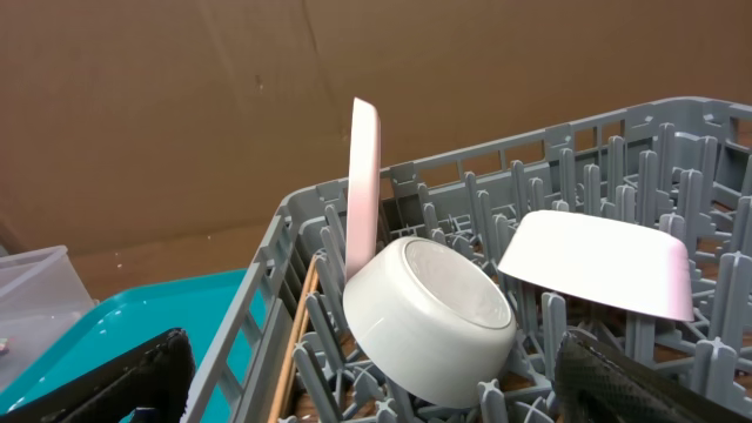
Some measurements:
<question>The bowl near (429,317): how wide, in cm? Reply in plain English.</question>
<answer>The bowl near (429,317) measures 10.3 cm across.</answer>
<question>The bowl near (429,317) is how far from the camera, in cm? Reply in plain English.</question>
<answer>The bowl near (429,317) lies at roughly 21.7 cm from the camera.</answer>
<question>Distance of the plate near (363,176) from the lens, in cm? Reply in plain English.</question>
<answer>The plate near (363,176) appears at a camera distance of 28.0 cm.</answer>
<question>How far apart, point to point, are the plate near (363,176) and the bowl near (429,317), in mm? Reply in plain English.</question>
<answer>The segment joining the plate near (363,176) and the bowl near (429,317) has a length of 113 mm.</answer>
